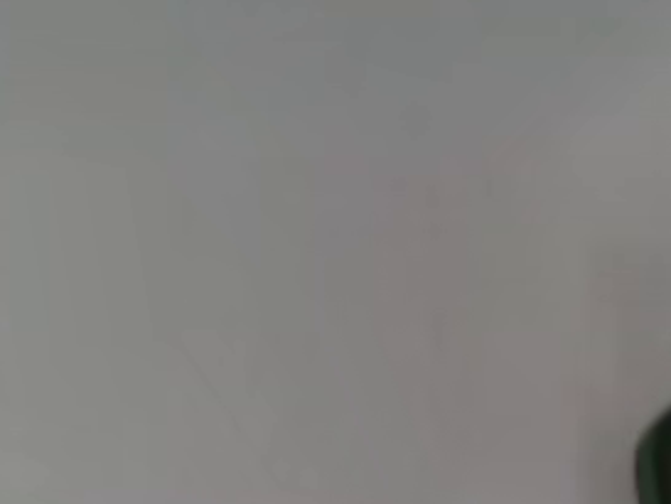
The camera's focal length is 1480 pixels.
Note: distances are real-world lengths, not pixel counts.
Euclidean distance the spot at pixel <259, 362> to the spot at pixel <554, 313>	0.050 m
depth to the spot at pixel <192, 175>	0.255 m
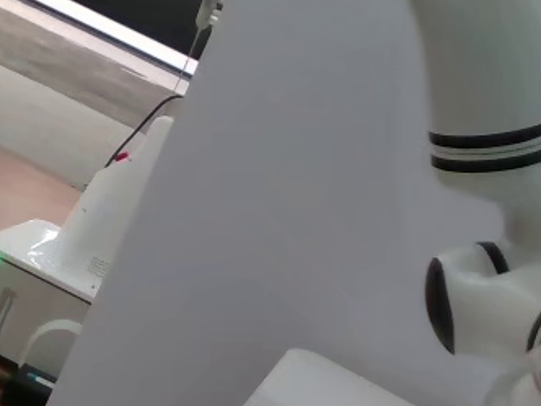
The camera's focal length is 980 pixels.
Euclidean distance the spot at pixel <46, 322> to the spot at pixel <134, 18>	3.209 m
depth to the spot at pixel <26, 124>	3.588 m
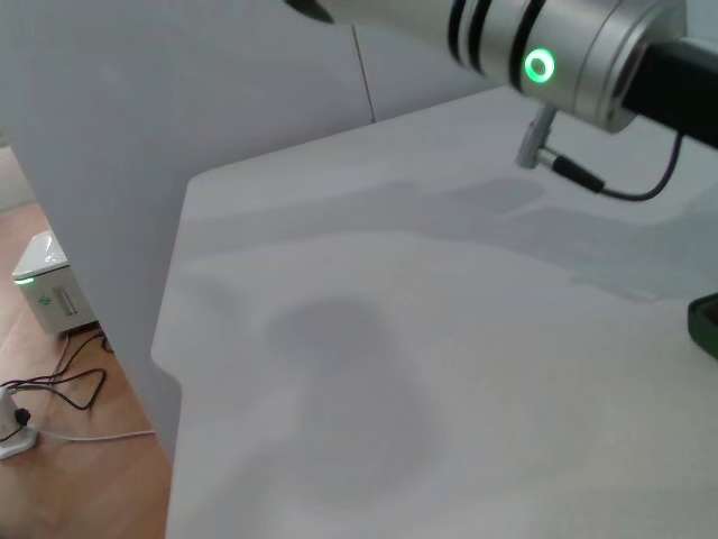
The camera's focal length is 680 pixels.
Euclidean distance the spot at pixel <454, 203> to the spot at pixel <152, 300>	0.412 m
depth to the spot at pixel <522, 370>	0.335 m
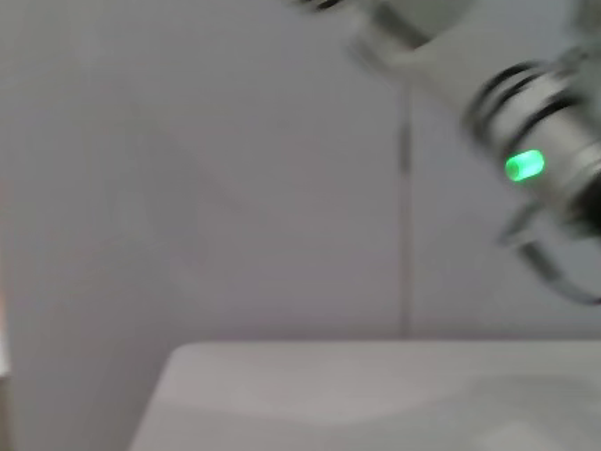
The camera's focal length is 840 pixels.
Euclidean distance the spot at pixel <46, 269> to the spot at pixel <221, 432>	0.255 m
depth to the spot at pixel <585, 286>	0.776 m
